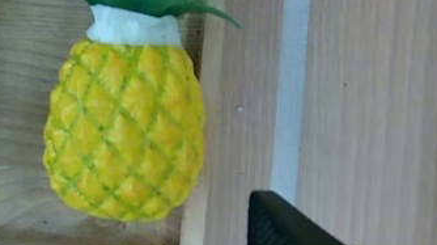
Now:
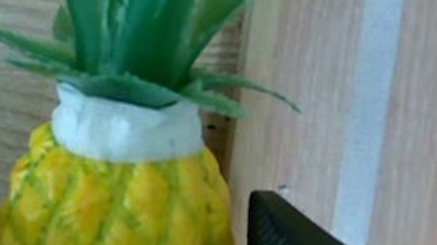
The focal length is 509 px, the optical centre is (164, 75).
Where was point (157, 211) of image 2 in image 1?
[157, 72]
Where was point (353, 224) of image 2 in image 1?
[290, 132]
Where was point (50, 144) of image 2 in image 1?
[87, 44]
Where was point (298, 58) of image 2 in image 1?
[243, 17]
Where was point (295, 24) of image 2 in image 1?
out of view
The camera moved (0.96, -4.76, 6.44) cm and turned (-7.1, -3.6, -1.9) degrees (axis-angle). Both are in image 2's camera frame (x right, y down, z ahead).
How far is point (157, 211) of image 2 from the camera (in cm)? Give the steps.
In image 1: (157, 72)
Lens distortion: small
With the camera's turn undone = (157, 72) rotated by (7.1, 3.6, 1.9) degrees = (190, 9)
Disparity in y = 9 − 211 = -202 px
Pixels from centre = 9 − 75 = -66 px
Depth = (focal length × move down − pixels from centre × move ahead) ÷ disparity = (509 × (-4.76) − (-66) × 6.44) ÷ (-202) = (-2422.84 − (-425.04)) ÷ (-202) = -1997.8 ÷ (-202) = 9.9 cm
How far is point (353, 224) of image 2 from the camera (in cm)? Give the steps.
In image 1: (290, 132)
Lens distortion: small
With the camera's turn undone = (290, 132) rotated by (7.1, 3.6, 1.9) degrees = (323, 74)
Disparity in y = 74 − 224 = -150 px
Pixels from centre = 74 − 75 = -1 px
Depth = (focal length × move down − pixels from centre × move ahead) ÷ disparity = (509 × (-4.76) − (-1) × 6.44) ÷ (-150) = (-2422.84 − (-6.44)) ÷ (-150) = -2416.4 ÷ (-150) = 16.1 cm
